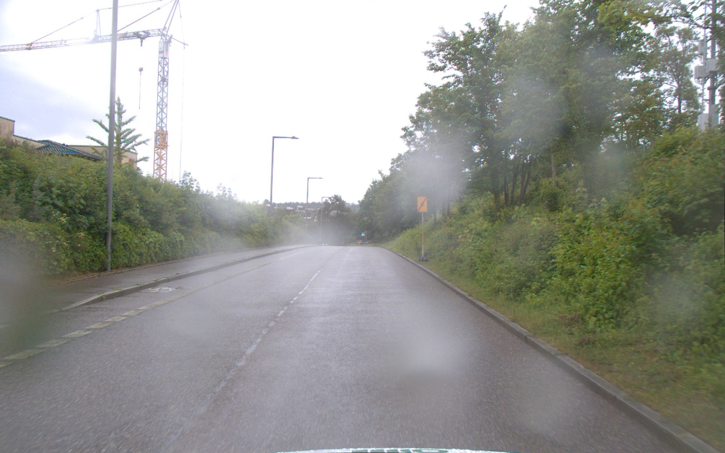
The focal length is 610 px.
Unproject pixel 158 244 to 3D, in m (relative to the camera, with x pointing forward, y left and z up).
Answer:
(20.76, 7.17, -0.71)

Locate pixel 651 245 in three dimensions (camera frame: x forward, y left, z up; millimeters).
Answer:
(8283, -3844, -291)

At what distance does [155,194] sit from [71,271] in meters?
8.68

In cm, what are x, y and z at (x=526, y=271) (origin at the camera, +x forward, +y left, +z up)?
(1164, -302, -90)

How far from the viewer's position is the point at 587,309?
8425mm

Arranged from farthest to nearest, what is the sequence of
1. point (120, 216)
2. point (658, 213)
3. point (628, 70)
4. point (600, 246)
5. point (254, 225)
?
point (254, 225), point (120, 216), point (628, 70), point (600, 246), point (658, 213)

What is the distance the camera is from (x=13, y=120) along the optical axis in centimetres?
4833

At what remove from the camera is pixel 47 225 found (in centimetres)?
1384

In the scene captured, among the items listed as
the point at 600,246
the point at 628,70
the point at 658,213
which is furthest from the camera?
the point at 628,70

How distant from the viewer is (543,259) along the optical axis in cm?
1153

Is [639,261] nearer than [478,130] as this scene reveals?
Yes

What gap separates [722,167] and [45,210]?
13953 mm

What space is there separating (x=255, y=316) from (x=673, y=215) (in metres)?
6.61

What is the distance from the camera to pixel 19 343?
25.3 feet

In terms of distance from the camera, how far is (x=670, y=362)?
5.94 meters

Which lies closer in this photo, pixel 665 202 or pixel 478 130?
pixel 665 202

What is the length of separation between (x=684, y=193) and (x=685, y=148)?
2152 mm

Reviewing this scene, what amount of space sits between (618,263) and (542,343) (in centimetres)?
155

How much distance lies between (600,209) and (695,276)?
5762mm

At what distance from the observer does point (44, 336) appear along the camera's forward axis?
8107 millimetres

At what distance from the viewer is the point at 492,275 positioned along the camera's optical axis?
13166 millimetres

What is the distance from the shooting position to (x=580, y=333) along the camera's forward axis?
7.61 meters

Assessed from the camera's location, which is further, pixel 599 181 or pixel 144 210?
pixel 144 210
